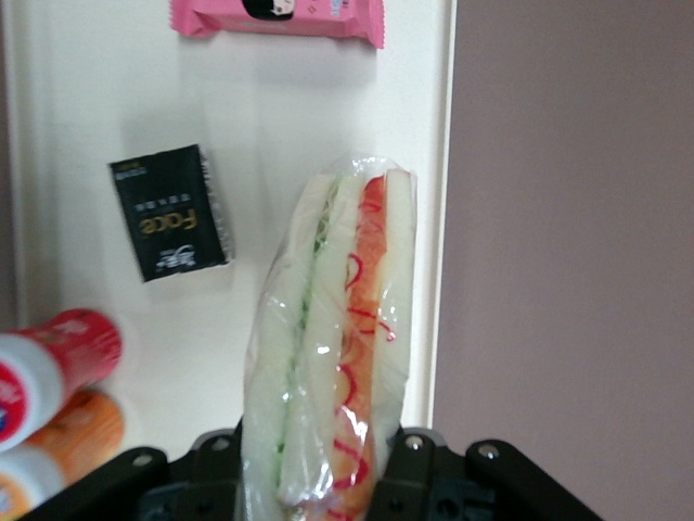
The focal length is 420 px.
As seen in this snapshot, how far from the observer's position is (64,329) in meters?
0.239

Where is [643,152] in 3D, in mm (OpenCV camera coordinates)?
(196, -73, 278)

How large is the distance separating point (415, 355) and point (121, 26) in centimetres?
27.9

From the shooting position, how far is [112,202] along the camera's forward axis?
0.265m

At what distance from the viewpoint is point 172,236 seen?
241mm

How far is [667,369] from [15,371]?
0.396 metres

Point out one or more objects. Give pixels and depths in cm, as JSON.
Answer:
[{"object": "wrapped sandwich", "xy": [331, 347], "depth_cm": 11.1}]

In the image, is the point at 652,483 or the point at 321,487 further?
the point at 652,483

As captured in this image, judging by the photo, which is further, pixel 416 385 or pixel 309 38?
pixel 416 385

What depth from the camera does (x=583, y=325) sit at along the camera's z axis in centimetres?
28.9

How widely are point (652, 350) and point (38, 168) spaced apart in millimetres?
430

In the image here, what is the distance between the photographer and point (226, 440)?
4.34 inches

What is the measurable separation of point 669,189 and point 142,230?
341 millimetres

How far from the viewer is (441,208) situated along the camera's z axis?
27.5 centimetres

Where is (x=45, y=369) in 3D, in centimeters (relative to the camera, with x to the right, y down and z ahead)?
(-15.0, 5.3, 20.2)

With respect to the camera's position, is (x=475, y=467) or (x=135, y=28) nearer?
(x=475, y=467)

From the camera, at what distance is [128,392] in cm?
27.9

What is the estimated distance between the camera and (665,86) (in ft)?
0.900
